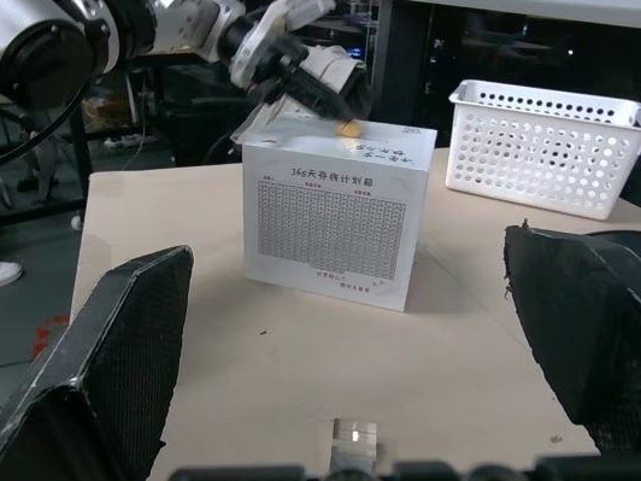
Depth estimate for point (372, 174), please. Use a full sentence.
Looking through the camera, point (372, 174) is about 40.1 centimetres away.
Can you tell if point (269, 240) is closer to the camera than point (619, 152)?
yes
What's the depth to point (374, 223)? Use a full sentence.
Point (374, 223) is at a depth of 41.6 centimetres.
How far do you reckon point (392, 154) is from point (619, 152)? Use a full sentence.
The 3D distance between point (392, 154) and point (619, 152) comes to 32.4 centimetres.
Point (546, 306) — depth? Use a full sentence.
Point (546, 306) is at a depth of 8.5 centimetres.
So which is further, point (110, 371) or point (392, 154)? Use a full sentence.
In this photo, of point (110, 371) and point (392, 154), the more distant one is point (392, 154).
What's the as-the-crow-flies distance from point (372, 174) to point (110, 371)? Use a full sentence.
Point (372, 174) and point (110, 371) sit about 35.3 centimetres from each other.
